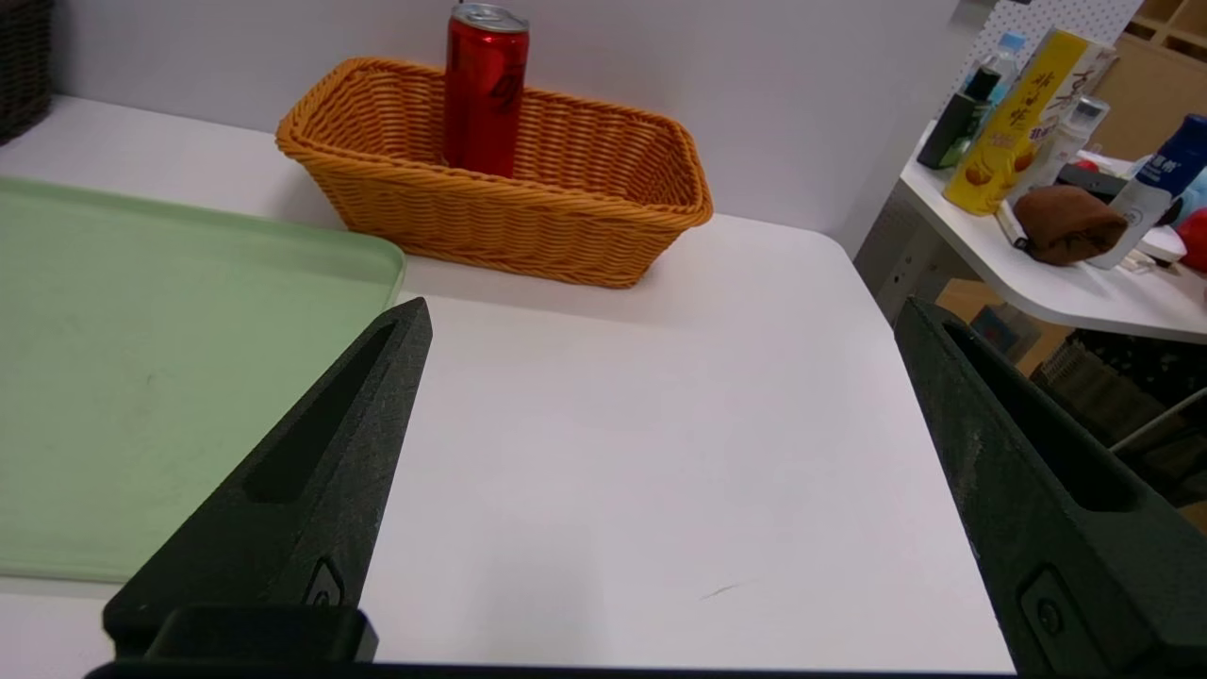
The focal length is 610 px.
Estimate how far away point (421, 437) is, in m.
0.334
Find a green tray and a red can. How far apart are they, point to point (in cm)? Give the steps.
Green tray: pixel (133, 377), depth ≈ 32.1 cm
Red can: pixel (486, 90), depth ≈ 42.2 cm
Difference across the image ≈ 25.6 cm
Depth difference = 42.2 - 32.1 = 10.1 cm
Distance = √(difference across the image² + depth difference²) = √(25.6² + 10.1²) = 27.5 cm
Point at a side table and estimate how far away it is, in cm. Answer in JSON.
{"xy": [1037, 292], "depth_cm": 62.8}
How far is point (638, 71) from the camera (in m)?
0.530
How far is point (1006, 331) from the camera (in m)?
1.436
